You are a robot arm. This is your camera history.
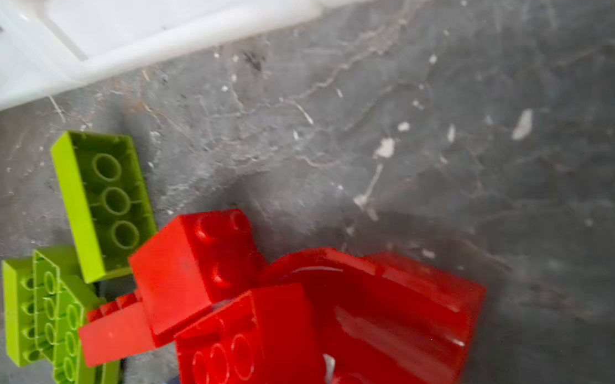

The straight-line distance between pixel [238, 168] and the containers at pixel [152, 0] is 5.9 centimetres.
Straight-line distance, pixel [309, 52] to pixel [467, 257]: 8.1 centimetres.
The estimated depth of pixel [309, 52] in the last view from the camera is 13.3 centimetres.
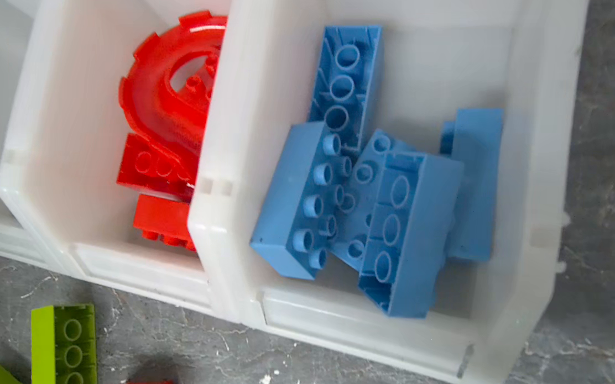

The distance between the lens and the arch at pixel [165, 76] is 22.7 centimetres.
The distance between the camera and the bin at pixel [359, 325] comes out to 15.5 centimetres.
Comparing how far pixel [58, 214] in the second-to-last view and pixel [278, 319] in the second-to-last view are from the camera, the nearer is pixel [278, 319] in the second-to-last view.
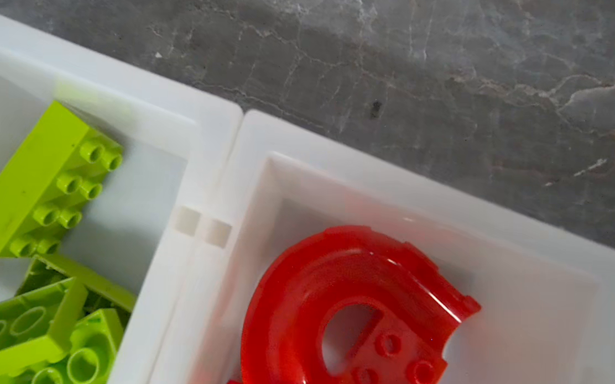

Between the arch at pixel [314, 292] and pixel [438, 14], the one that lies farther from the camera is pixel [438, 14].
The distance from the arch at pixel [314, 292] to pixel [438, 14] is 14.9 centimetres.
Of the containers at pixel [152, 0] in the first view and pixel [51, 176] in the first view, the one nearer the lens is the containers at pixel [152, 0] in the first view.
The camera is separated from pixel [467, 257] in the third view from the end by 10.5 centimetres.
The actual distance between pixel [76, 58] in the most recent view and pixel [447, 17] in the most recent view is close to 16.5 centimetres.
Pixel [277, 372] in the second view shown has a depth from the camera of 20.4 centimetres.
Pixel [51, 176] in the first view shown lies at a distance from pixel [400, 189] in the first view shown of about 23.8 centimetres.
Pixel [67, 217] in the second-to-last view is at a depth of 21.1 centimetres.
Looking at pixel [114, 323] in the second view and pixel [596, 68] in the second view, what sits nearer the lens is pixel [596, 68] in the second view.
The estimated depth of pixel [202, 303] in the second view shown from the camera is 19.1 centimetres.
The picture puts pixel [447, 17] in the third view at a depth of 19.3 centimetres.
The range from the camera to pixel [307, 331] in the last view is 11.5 centimetres.
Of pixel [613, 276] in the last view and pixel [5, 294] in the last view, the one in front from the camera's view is pixel [613, 276] in the last view.
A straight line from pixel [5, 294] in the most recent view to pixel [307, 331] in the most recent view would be 15.1 centimetres long.
